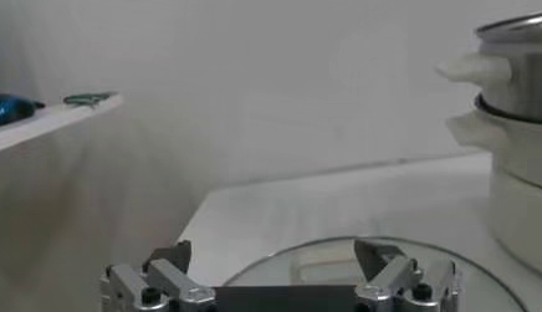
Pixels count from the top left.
1. What's the range from the camera to the spot at (318, 20), in inches? Number only.
26.4
2. What's the range from the camera to the spot at (52, 117), in inches? Number only.
18.8
3. the camera and the spot at (413, 160) less than 12 in apart? Reply YES or NO.
NO
4. is the spot at (533, 225) more distant from the lens than the spot at (96, 311)
Reply YES or NO.
NO
